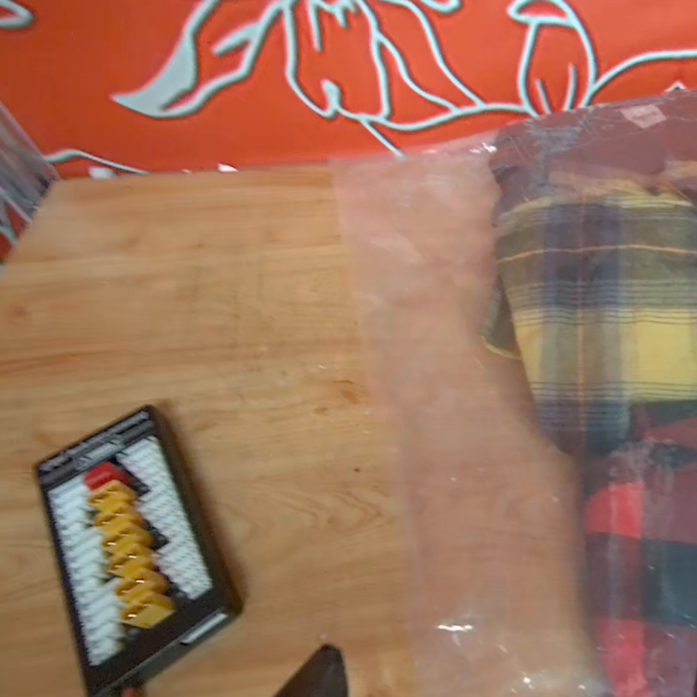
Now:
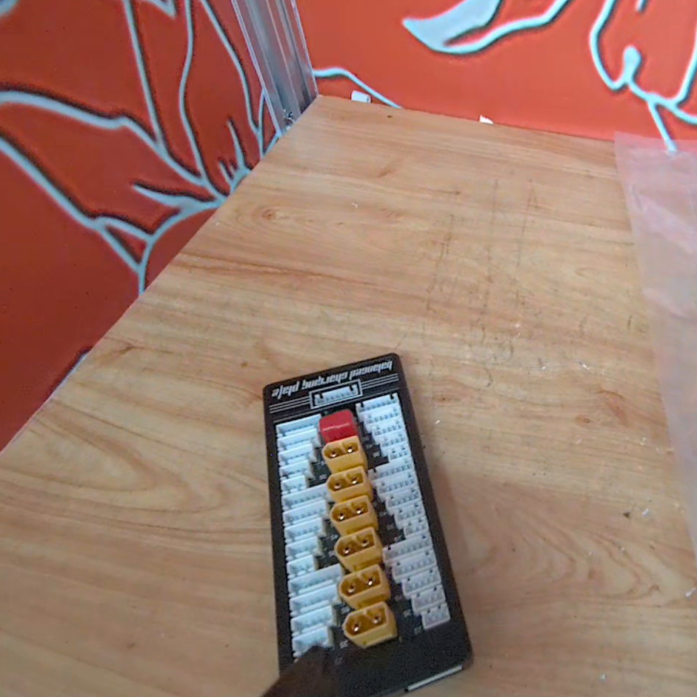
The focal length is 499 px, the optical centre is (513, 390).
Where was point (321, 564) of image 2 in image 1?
[103, 582]
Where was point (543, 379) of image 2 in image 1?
[287, 386]
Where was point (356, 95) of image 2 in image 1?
[95, 171]
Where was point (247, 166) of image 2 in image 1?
[1, 264]
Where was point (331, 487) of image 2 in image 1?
[101, 524]
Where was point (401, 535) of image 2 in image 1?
[166, 540]
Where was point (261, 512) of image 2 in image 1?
[58, 563]
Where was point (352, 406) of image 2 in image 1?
[113, 457]
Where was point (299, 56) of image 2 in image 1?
[22, 148]
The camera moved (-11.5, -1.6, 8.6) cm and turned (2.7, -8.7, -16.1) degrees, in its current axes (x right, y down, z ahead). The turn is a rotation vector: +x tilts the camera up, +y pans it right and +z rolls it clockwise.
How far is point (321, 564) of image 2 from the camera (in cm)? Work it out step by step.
In image 1: (103, 582)
Lens distortion: small, but non-square pixels can throw off triangulation
Estimated depth ~ 20.4 cm
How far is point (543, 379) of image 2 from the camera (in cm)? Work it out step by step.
In image 1: (287, 386)
Lens distortion: small
Corrected for the turn = (287, 386) rotated by (-2.7, 8.7, 16.1) degrees = (379, 360)
Shift in x = 379 - 543 = -164 px
Pixels from centre = 379 - 513 = -134 px
Depth = (focal length * move right - pixels from centre * move ahead) / shift = (499 * (-11.5) - (-134) * 8.6) / (-164) = (-5738.5 - (-1152.4)) / (-164) = -4586.1 / (-164) = 28.0 cm
